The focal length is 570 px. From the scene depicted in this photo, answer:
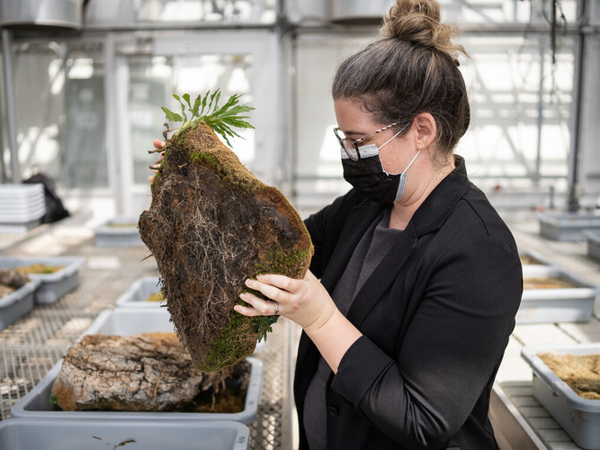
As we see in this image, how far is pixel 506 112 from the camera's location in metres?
6.69

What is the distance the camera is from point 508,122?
264 inches

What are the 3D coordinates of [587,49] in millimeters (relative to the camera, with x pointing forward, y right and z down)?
(6445, 3189, -1940)

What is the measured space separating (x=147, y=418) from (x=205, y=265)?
1.71ft

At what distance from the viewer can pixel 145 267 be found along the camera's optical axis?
391 cm

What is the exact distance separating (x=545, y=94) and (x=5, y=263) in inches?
230

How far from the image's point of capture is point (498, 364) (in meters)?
1.22

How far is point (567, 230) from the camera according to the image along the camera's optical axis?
5.12m

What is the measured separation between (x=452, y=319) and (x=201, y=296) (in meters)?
0.59

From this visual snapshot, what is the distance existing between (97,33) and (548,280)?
210 inches

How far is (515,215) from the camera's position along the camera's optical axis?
6.60 metres

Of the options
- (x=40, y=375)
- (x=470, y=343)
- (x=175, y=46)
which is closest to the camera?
(x=470, y=343)

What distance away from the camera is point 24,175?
6.67m

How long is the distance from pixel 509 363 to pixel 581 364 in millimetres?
398

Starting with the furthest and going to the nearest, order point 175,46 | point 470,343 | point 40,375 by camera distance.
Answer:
point 175,46
point 40,375
point 470,343

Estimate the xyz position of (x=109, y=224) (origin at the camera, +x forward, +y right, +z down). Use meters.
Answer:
(5.10, -1.71, 0.00)

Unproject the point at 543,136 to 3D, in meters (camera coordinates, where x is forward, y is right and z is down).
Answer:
(6.72, 2.82, -1.03)

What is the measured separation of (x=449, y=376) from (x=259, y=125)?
222 inches

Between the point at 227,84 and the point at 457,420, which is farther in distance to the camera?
the point at 227,84

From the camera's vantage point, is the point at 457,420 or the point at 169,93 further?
the point at 169,93

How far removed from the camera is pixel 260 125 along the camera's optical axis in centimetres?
651

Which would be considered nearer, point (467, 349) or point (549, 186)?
point (467, 349)

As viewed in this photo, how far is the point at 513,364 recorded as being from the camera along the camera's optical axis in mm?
2474
